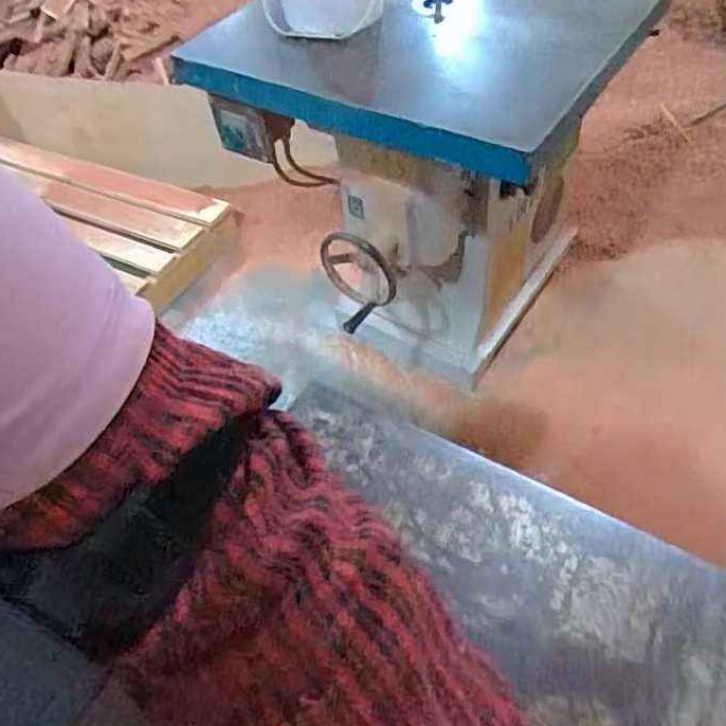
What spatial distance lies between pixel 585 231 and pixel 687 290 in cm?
29.8

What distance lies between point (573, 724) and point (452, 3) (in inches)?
41.38

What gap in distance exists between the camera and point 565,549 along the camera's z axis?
0.500m

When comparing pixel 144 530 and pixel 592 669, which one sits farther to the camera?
pixel 592 669

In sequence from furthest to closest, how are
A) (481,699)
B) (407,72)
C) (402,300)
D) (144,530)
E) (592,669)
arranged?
(402,300) → (407,72) → (592,669) → (481,699) → (144,530)

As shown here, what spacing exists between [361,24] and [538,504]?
84.9 centimetres

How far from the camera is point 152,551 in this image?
23.0 centimetres

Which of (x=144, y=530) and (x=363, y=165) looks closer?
(x=144, y=530)

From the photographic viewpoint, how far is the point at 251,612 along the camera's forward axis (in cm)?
23.4

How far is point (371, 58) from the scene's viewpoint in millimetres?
1039

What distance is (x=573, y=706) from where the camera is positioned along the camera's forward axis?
0.437 meters

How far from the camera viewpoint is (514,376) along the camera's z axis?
160.7cm

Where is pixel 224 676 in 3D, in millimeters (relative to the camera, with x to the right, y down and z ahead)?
(-47, 106, 241)

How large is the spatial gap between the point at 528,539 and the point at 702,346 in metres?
1.334

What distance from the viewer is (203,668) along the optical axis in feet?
0.796

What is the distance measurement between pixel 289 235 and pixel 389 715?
5.826ft

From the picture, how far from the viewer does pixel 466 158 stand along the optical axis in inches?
34.66

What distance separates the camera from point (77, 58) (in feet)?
7.706

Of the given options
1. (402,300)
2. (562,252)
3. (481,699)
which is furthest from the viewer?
(562,252)

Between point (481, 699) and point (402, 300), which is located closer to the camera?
point (481, 699)

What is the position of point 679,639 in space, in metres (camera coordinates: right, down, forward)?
(0.202, 0.174, 0.453)

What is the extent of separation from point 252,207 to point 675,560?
1.658 m

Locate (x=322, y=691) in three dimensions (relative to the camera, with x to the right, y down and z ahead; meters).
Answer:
(-0.014, 0.110, 0.240)
